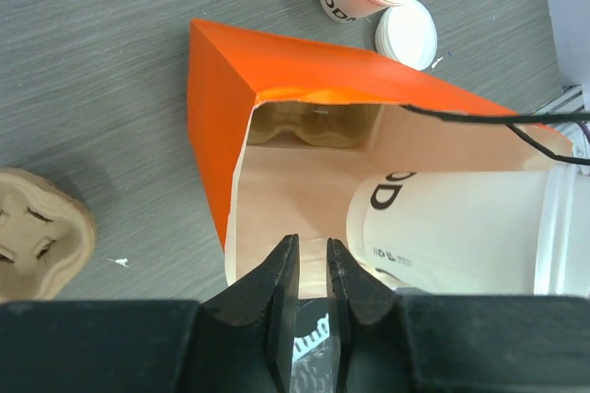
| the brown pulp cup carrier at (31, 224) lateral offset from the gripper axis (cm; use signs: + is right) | -25.2 |
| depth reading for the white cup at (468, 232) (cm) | 16.4 |
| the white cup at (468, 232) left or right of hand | right |
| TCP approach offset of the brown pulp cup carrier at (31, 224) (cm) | 10.1 |
